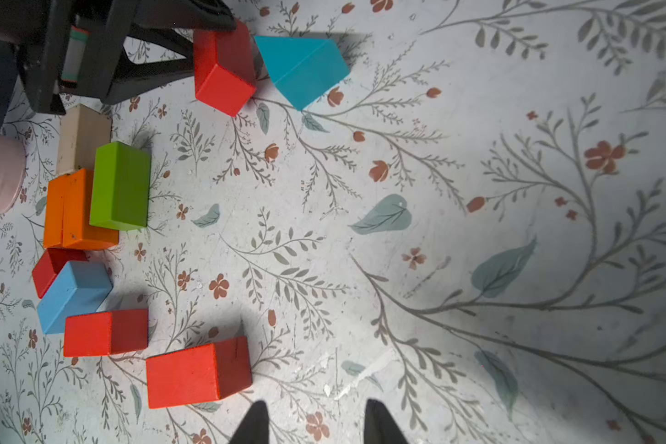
1. What's the distance to the orange block at pixel (57, 185) from the camera position?
Options: 27 cm | 53 cm
27 cm
2. From the image, estimate how long the red wooden brick at pixel (201, 374) really is.
Options: 10 cm | 14 cm | 4 cm | 6 cm
6 cm
3. How far into the scene is the teal wooden triangular wedge at pixel (304, 63), counting from the camera?
Options: 25 cm | 35 cm | 17 cm | 51 cm
17 cm
4. What is the direct line distance between the orange block at pixel (57, 185) and the teal wooden triangular wedge at pixel (304, 63)?
Options: 25 cm | 8 cm | 14 cm | 46 cm
25 cm
5. How far does the camera sit from the red wooden brick at pixel (201, 374)?
Options: 36 cm | 18 cm
18 cm
